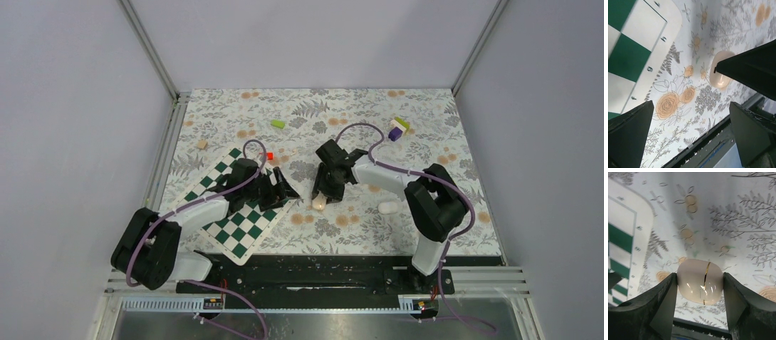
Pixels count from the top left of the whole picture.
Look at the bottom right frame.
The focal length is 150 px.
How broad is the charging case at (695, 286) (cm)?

4.1cm

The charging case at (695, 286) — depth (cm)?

13.1cm

